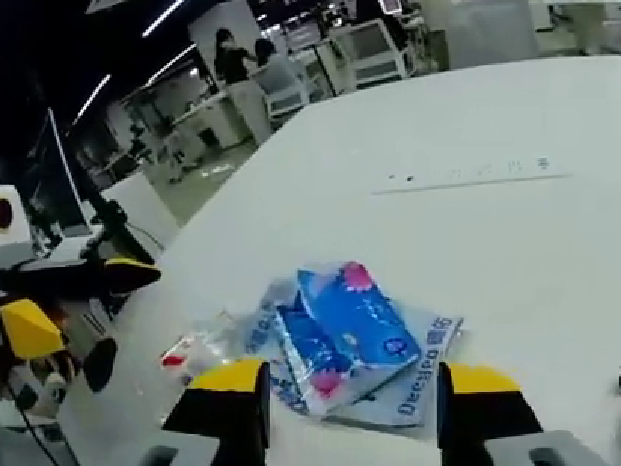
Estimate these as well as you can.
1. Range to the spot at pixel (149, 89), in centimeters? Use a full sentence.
The camera sees the spot at pixel (149, 89) at a depth of 483.2 centimeters.
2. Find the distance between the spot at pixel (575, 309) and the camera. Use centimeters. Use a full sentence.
Along the camera's viewing axis, the spot at pixel (575, 309) is 19.3 centimeters out.
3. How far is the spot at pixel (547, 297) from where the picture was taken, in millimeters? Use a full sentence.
The z-distance from the camera to the spot at pixel (547, 297) is 217 millimeters.
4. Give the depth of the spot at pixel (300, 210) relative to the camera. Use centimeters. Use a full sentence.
The distance between the lens and the spot at pixel (300, 210) is 52.4 centimeters.
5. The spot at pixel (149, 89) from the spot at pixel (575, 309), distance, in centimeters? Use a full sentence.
The estimated distance from the spot at pixel (575, 309) to the spot at pixel (149, 89) is 620.4 centimeters.
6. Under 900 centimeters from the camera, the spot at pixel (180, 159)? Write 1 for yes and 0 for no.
1
